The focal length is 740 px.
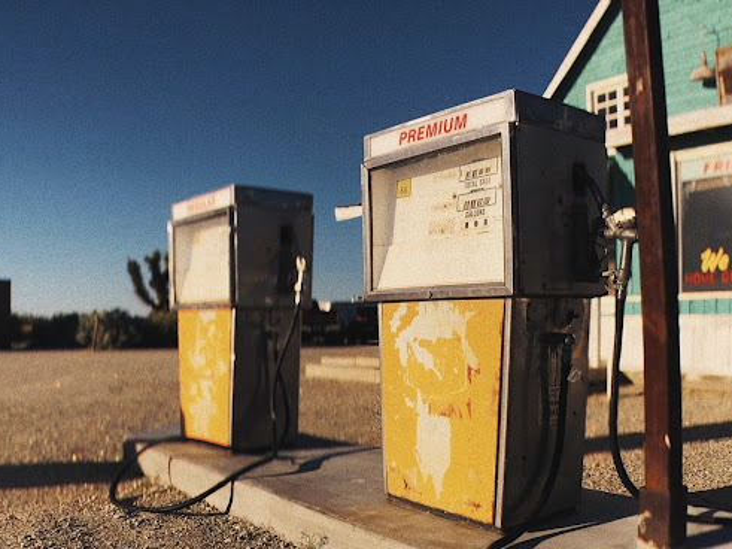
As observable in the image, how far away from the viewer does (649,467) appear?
264 centimetres

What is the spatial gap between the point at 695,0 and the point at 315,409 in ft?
26.9

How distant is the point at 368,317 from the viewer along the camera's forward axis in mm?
25502

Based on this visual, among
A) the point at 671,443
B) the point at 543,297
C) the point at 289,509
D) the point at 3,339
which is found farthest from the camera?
the point at 3,339

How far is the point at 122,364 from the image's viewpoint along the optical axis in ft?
57.6

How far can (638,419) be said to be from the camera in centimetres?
772

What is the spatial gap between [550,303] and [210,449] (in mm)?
3192

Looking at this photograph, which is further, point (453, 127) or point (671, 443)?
point (453, 127)

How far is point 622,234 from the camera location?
112 inches

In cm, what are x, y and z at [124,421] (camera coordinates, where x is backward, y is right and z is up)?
(-860, -275, -168)

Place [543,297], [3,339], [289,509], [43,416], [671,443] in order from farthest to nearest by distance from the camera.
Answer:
1. [3,339]
2. [43,416]
3. [289,509]
4. [543,297]
5. [671,443]

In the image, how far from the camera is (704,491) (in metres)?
4.56

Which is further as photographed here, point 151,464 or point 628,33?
point 151,464

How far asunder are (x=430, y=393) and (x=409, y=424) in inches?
8.7

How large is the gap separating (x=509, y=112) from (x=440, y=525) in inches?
69.8

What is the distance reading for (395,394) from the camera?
361 cm

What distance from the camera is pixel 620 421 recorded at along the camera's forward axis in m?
7.66

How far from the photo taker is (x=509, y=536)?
2.91 metres

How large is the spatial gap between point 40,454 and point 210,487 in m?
2.76

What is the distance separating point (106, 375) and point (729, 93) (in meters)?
12.1

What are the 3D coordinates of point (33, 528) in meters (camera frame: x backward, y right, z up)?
(-4.24, -1.86, -1.42)

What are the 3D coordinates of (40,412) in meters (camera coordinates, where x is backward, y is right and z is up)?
(-9.43, -4.05, -1.72)
